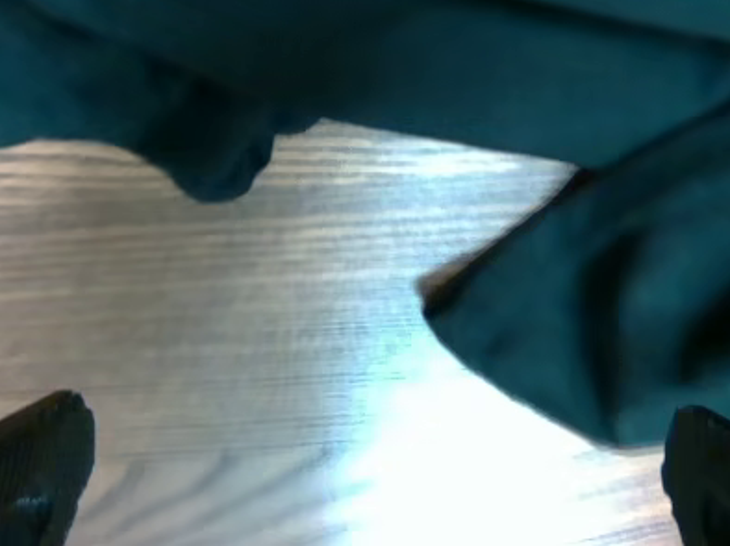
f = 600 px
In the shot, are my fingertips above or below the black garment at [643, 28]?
below
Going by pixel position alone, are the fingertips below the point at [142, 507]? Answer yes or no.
no
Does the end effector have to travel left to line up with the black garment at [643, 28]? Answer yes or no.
no
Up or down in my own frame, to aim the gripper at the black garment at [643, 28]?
up
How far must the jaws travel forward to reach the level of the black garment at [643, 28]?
2.9 inches
